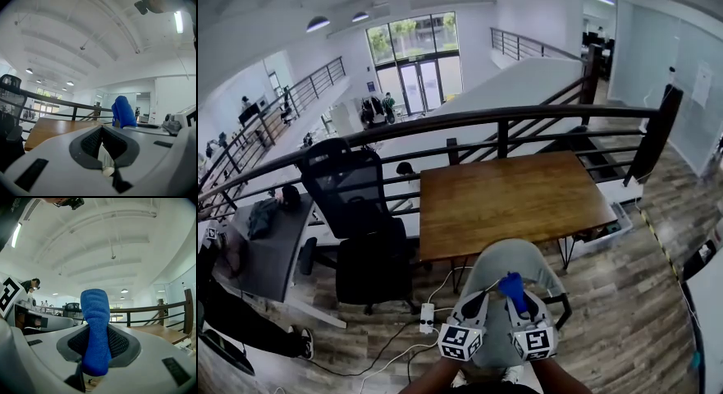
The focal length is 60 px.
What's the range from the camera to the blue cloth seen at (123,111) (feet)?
0.4 ft

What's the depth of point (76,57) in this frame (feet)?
9.6 ft

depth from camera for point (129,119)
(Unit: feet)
0.4 ft

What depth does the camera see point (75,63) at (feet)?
11.4 ft

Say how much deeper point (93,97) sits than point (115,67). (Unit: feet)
4.8 ft

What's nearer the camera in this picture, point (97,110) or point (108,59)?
point (97,110)

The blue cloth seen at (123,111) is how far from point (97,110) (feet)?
3.9 ft

